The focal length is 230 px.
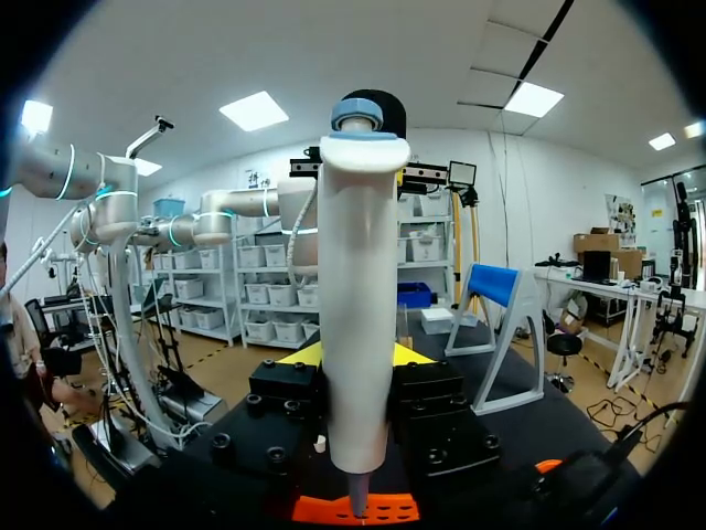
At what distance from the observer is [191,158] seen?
2700mm

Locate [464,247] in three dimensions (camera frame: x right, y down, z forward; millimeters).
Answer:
(1239, -112, 2486)

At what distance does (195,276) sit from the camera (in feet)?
9.96

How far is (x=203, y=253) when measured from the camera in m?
2.45

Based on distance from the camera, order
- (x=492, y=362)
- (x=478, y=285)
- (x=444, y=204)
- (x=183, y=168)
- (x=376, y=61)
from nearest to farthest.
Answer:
(x=492, y=362) → (x=478, y=285) → (x=376, y=61) → (x=444, y=204) → (x=183, y=168)

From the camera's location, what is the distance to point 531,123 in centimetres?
200.6

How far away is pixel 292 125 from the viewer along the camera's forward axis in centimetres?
242.4

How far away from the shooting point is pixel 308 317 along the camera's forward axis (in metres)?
2.63

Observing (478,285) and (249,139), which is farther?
(249,139)

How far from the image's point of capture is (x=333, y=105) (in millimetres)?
2104

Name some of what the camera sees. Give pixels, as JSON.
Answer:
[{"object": "pipette", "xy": [360, 298]}]

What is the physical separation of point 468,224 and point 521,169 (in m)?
1.22

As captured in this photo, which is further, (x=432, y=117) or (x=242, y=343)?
(x=242, y=343)

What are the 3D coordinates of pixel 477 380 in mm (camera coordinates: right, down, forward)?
(281, 288, 439)

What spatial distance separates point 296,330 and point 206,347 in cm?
126.2

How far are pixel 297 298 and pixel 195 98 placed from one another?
2430 mm

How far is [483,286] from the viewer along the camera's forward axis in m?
0.47

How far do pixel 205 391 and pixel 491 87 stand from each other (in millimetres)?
3342
